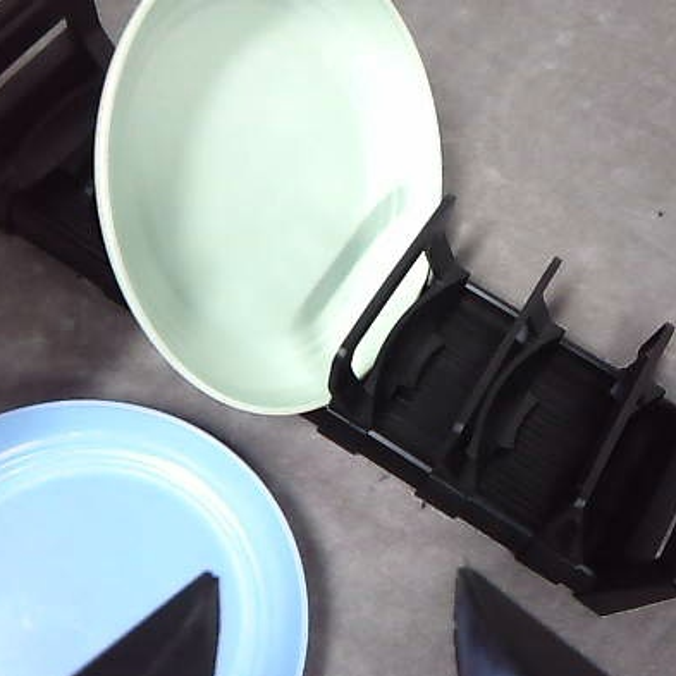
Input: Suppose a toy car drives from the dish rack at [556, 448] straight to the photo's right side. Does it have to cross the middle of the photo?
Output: no
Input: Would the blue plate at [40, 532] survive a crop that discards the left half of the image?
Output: no
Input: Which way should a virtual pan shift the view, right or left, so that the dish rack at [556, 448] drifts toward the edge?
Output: left
